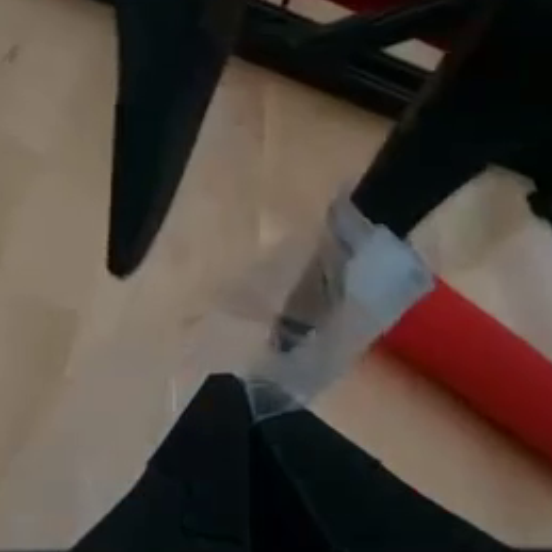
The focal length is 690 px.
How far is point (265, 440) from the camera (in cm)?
8.3
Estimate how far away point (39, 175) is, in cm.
36.3
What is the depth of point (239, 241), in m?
0.385
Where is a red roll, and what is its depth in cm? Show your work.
Position in the image: (446, 337)
Edge pixels: (495, 421), (541, 357)
Span in pixels = √((541 - 495)² + (421 - 357)²) = 79 px
True span ≈ 3.9 cm
Distance = focal length × true span / span in pixels = 690 × 3.9 / 79 = 34.1 cm
